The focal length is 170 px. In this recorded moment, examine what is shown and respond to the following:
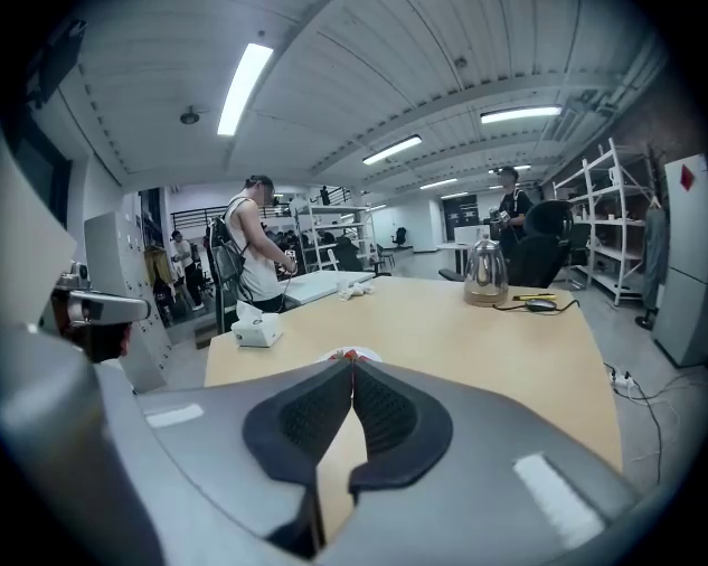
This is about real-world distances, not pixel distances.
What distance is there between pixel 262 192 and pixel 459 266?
2583 mm

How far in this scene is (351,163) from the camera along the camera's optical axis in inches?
129.28

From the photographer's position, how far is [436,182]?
13.642 feet

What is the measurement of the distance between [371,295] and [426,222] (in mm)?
4642

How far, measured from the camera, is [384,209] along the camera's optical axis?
513.2 cm

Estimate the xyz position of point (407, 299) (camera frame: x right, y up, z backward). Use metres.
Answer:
(0.215, -0.066, -0.658)

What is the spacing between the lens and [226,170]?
88.47 inches

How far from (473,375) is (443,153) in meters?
4.521

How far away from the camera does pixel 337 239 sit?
7.622ft

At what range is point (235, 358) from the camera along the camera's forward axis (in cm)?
41.4

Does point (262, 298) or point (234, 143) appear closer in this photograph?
point (262, 298)

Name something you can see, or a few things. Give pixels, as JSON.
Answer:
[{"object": "strawberries", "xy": [349, 355]}]

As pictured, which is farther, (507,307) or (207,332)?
(207,332)

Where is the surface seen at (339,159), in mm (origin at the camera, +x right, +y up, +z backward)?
(-287, 2403, -2830)

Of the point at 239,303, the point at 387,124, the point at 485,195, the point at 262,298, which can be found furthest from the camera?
the point at 485,195

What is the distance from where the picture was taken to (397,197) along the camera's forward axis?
4.801 meters

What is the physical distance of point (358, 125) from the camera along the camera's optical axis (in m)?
2.049

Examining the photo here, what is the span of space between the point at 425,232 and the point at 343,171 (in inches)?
111.32
